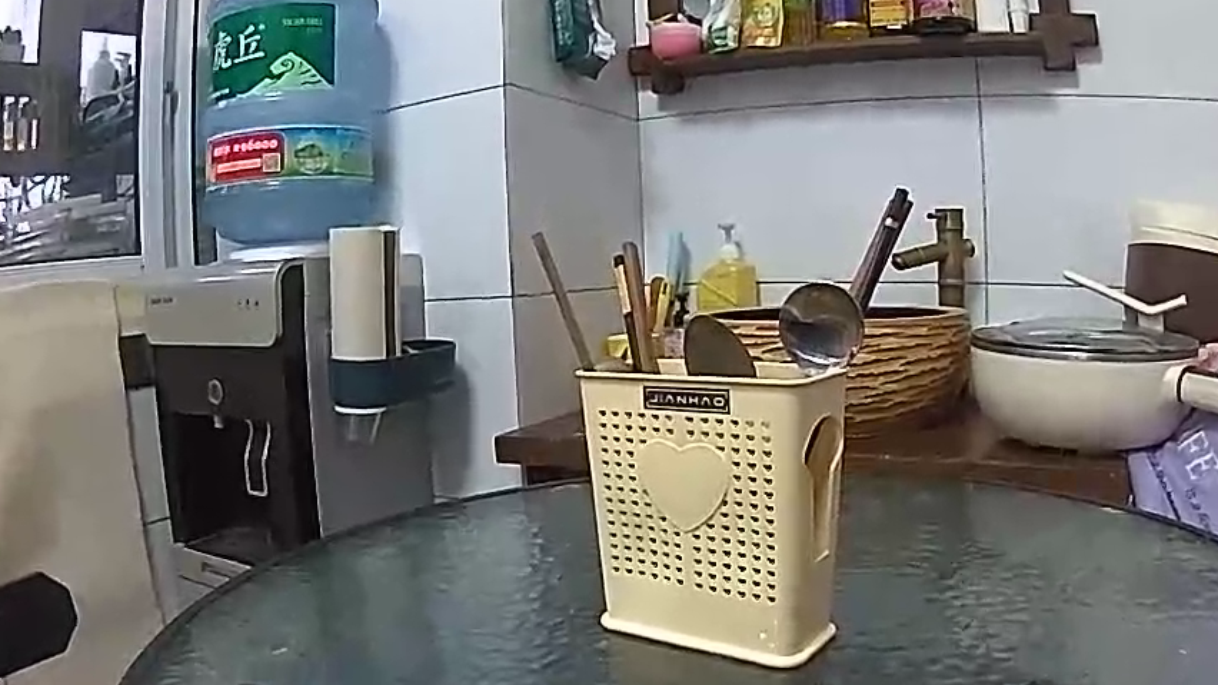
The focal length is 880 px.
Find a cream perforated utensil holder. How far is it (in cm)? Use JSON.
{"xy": [716, 481], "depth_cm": 46.2}
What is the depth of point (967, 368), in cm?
109.7
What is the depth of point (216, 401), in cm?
111.8
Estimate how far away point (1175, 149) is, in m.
1.122
